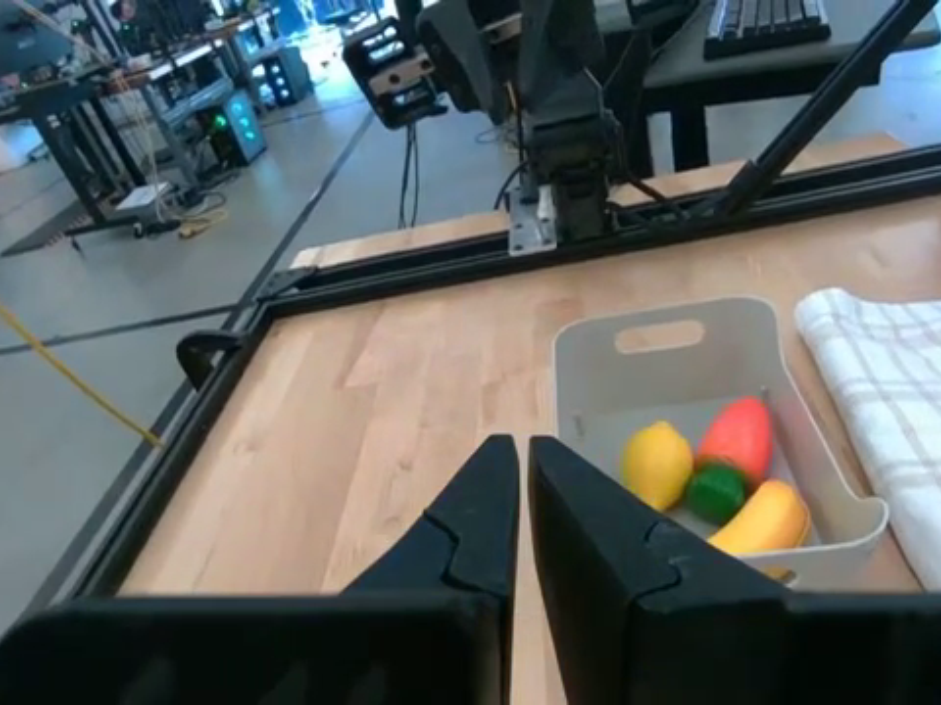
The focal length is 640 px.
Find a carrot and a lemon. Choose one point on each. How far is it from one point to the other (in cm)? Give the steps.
Carrot: at (738, 439), depth ≈ 37.5 cm
Lemon: at (655, 465), depth ≈ 37.1 cm
Offset in the image plane ≈ 5.2 cm
Depth offset = 37.5 - 37.1 = 0.4 cm
Distance = √(offset in the image plane² + depth offset²) = √(5.2² + 0.4²) = 5.2 cm
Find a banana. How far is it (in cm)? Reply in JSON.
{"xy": [757, 519], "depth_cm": 32.7}
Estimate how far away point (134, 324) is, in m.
2.993
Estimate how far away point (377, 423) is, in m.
0.524
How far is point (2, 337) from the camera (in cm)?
327.1
